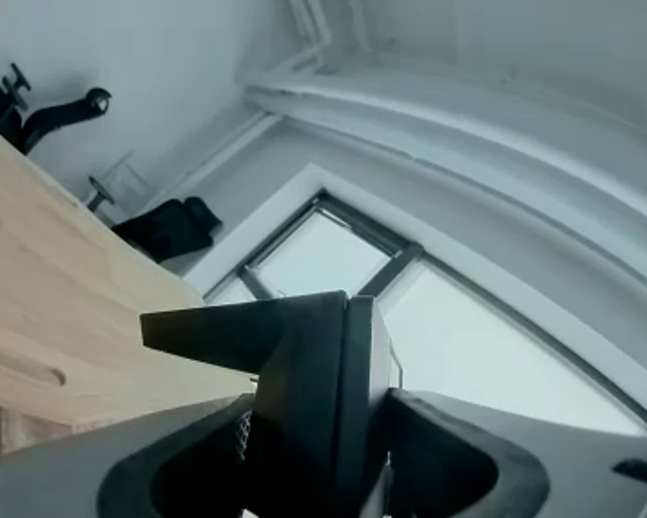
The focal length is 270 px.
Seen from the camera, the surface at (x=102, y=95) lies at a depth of 1.4 meters.
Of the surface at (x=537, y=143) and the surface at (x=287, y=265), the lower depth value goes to the surface at (x=537, y=143).
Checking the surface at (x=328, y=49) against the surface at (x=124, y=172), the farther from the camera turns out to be the surface at (x=328, y=49).
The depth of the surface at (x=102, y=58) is 1.4 meters.
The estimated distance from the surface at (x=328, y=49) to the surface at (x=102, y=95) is 2.0 meters.
